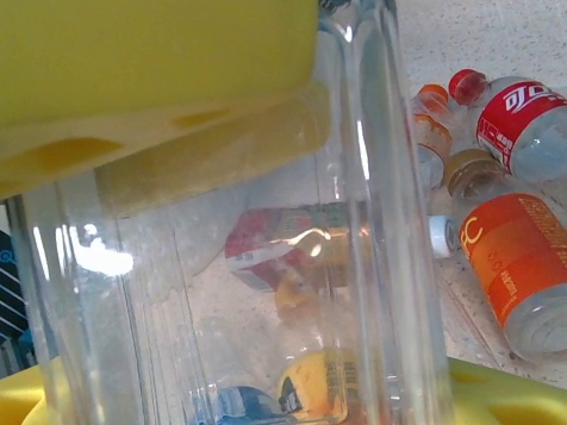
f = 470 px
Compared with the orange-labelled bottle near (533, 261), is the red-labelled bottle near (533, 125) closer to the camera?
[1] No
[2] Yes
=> 1
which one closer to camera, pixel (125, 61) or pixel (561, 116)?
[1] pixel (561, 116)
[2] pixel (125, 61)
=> 2
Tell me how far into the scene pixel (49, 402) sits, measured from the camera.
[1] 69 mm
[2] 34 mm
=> 1
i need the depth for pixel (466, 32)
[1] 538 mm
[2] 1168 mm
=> 1
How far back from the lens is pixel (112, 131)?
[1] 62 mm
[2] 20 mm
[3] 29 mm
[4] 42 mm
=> 4
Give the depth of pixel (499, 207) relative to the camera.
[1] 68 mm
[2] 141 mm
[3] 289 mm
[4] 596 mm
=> 3
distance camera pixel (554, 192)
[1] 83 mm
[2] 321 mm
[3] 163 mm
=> 2
